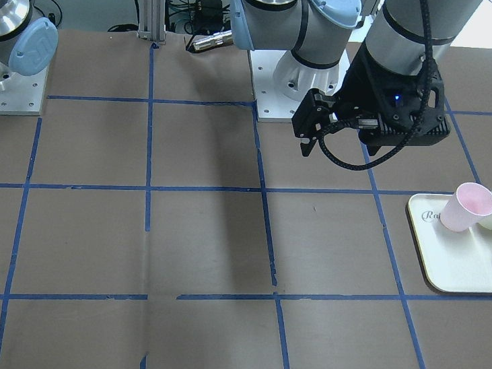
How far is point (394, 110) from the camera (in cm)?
45.0
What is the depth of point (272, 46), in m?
0.97
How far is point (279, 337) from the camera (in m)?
0.83
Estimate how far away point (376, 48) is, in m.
0.46
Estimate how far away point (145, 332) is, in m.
0.82
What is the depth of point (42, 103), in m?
1.07
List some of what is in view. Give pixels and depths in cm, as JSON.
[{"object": "cream serving tray", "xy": [464, 262], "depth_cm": 91.5}, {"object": "pink cup", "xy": [471, 202], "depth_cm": 93.4}]
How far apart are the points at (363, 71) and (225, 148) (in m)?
0.56
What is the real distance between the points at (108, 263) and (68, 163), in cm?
25.3
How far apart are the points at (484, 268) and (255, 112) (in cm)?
56.9
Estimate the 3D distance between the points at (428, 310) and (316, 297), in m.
0.21
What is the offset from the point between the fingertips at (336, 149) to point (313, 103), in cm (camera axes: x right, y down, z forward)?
-5.8, -3.5, -9.8
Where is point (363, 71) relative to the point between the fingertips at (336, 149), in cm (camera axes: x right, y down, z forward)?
-2.1, -5.6, -14.7
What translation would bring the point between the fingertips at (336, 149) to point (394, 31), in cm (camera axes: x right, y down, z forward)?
-1.2, -7.5, -19.8
